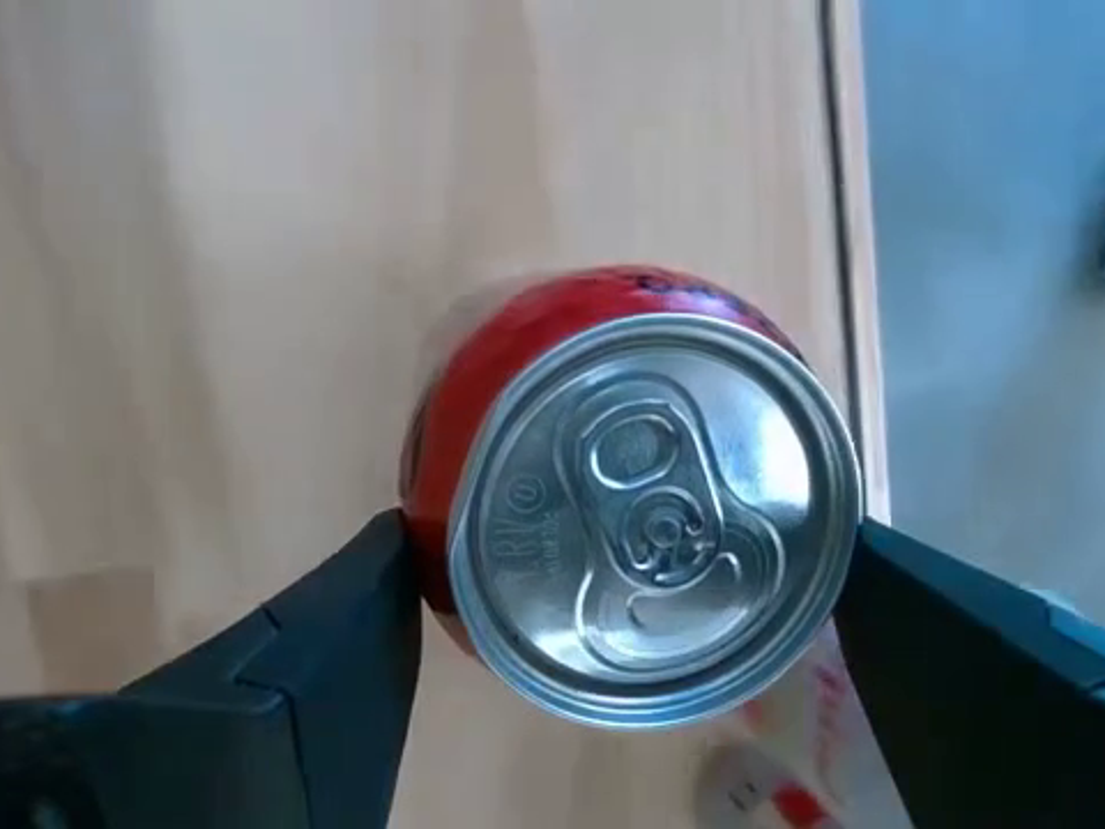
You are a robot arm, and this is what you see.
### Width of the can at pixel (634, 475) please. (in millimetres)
58

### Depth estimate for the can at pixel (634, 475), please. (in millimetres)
89

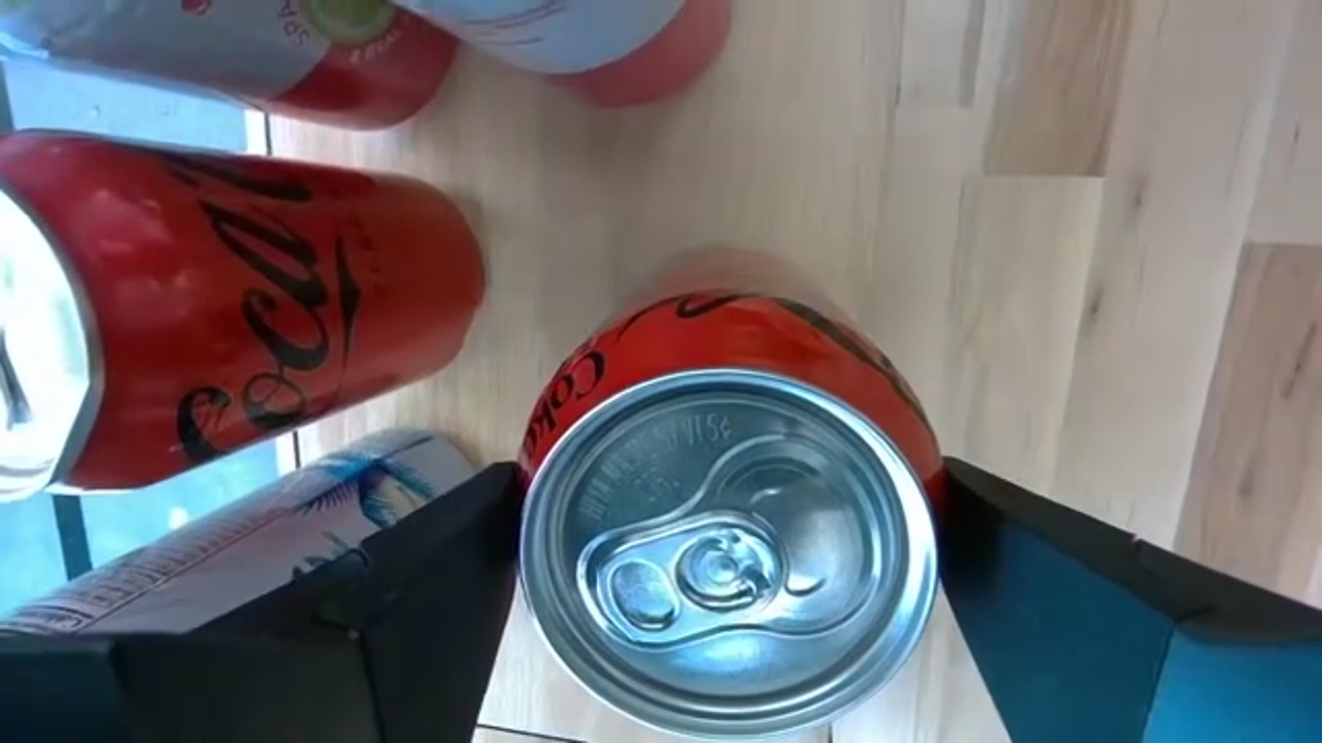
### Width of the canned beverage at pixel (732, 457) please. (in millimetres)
60

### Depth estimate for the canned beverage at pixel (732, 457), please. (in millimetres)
83

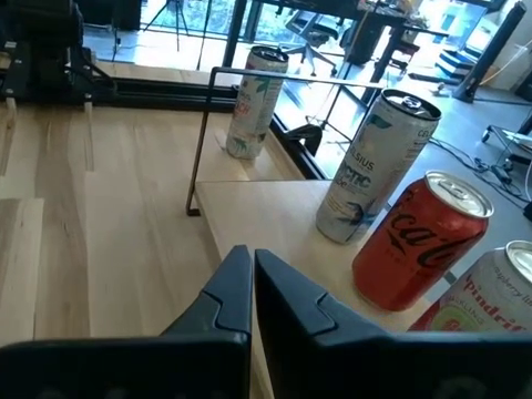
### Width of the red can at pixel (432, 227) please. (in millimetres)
61

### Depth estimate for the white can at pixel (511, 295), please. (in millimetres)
221

